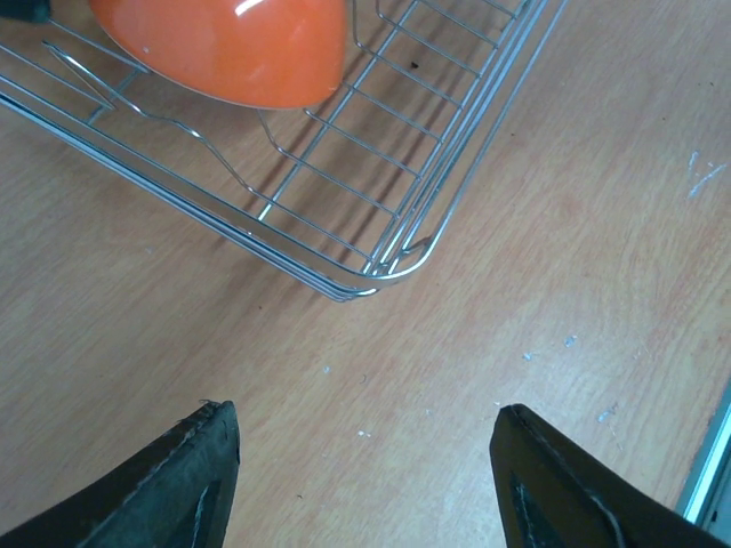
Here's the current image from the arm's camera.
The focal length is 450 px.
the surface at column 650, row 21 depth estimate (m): 0.363
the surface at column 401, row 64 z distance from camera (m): 0.313
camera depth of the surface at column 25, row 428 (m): 0.217
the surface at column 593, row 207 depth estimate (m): 0.302
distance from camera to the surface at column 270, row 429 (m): 0.232
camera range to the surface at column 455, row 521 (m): 0.232
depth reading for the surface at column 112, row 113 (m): 0.273
